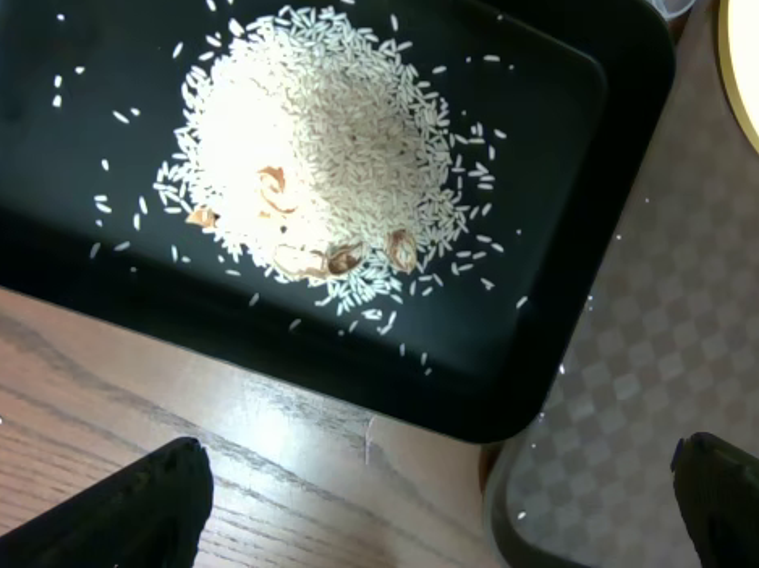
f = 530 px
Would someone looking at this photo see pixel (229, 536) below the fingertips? Yes.
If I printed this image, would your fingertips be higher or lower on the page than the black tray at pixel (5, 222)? The fingertips are lower in the image.
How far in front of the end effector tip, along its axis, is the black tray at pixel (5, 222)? It's 132 millimetres.
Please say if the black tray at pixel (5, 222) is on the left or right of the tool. Hmm, left.
